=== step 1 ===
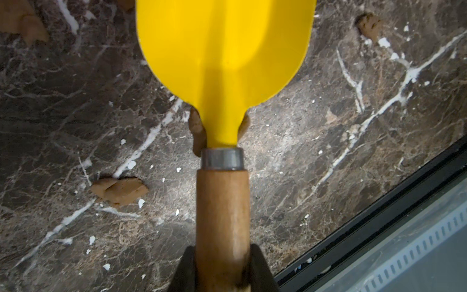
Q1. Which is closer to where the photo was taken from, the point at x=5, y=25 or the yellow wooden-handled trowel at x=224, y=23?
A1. The yellow wooden-handled trowel at x=224, y=23.

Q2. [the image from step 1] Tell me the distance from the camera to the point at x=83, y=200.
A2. Approximately 17.2 centimeters.

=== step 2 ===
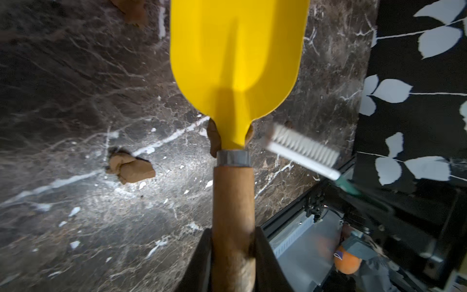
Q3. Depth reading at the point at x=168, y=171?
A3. Approximately 18.9 centimeters.

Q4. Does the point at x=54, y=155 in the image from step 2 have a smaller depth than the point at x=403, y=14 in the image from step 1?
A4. Yes.

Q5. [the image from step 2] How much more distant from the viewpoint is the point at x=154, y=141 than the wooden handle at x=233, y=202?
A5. Approximately 9.9 centimeters.

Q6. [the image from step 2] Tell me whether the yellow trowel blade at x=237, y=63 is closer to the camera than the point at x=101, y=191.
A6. Yes.

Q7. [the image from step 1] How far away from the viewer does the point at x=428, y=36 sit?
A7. Approximately 23.2 centimeters.

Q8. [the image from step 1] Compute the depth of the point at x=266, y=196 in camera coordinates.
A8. Approximately 22.4 centimeters.

